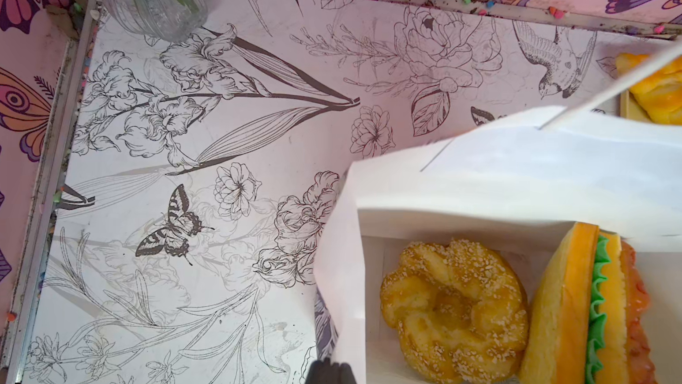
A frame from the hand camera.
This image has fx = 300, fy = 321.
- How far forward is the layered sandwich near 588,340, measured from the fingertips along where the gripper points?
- Still 6.4 cm.
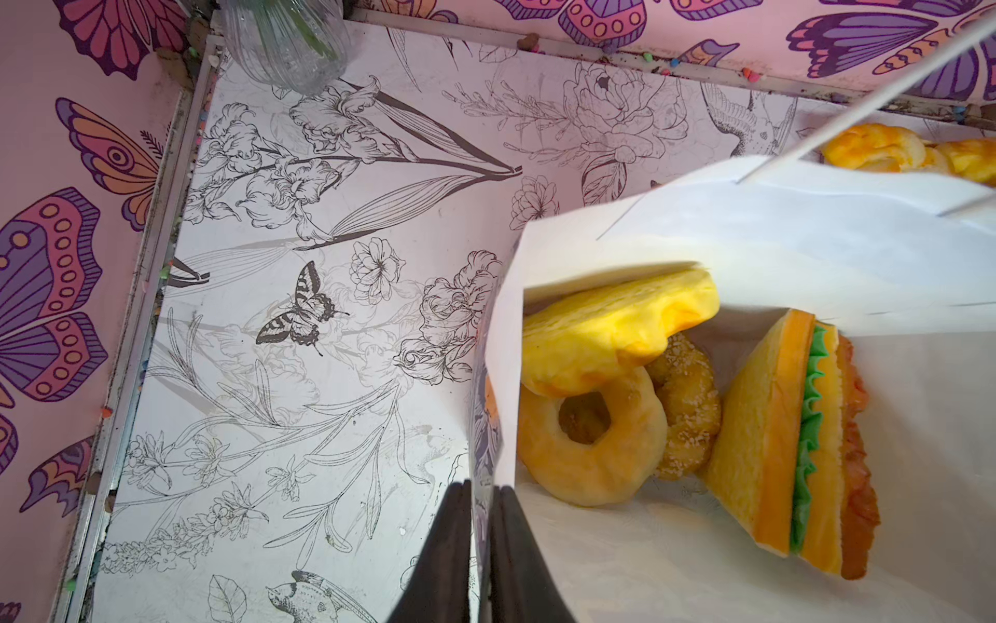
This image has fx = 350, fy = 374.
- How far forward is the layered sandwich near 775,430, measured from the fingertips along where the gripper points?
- Still 7.5 cm.
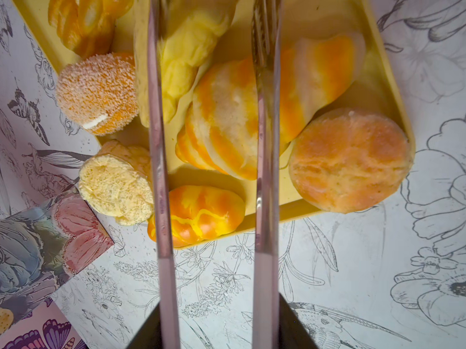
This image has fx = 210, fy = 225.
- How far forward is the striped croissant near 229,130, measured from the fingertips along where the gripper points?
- Still 7.7 cm.
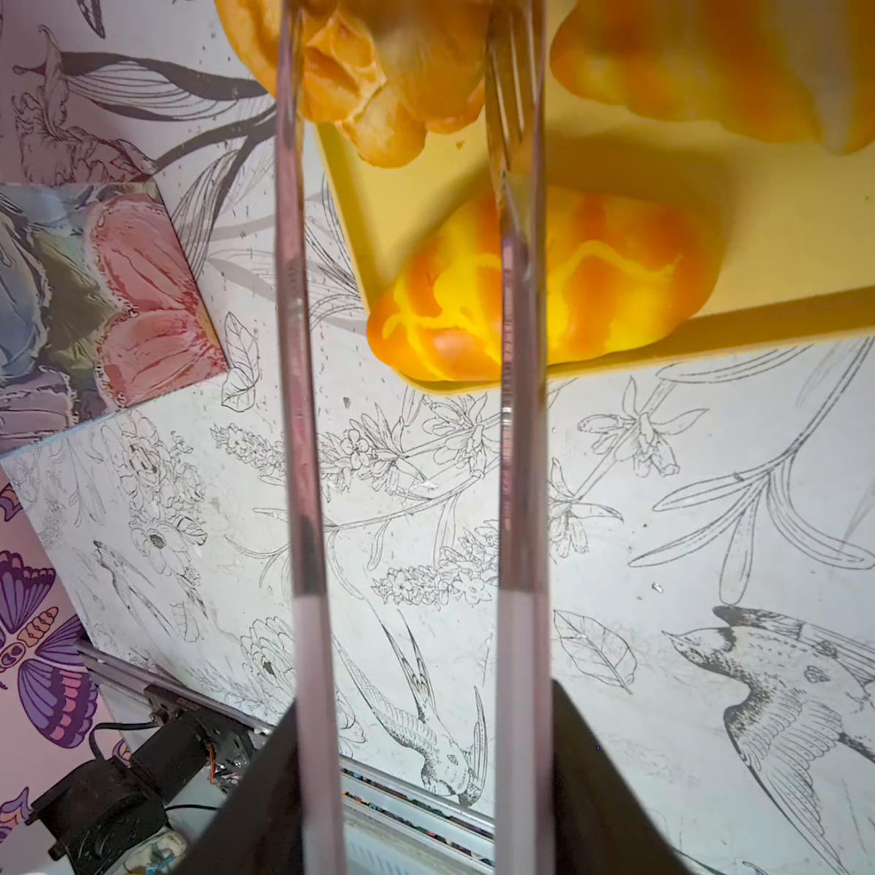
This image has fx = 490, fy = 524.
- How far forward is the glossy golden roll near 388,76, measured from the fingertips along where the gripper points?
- Still 8.7 cm.
